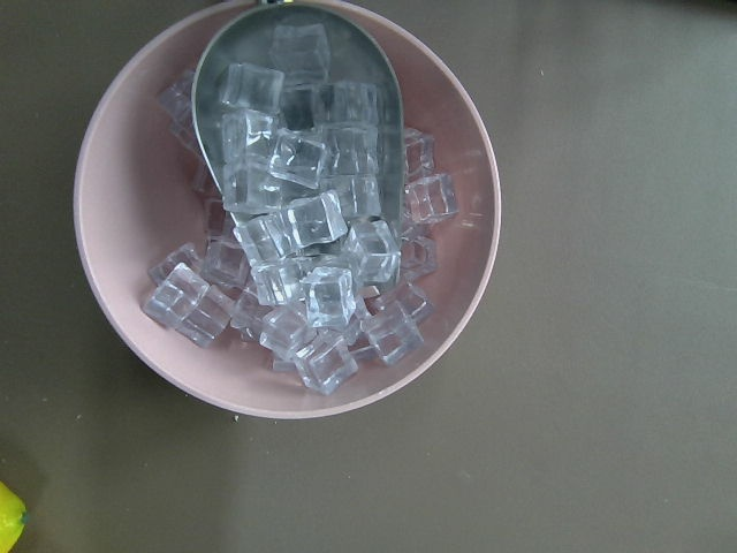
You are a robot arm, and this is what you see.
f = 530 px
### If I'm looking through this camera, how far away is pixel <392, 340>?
278 millimetres

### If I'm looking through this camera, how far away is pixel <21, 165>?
331 millimetres

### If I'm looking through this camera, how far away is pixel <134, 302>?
267 millimetres

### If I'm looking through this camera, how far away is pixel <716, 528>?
376 millimetres

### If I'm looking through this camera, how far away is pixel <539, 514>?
365 millimetres

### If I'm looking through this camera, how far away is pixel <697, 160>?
367 millimetres

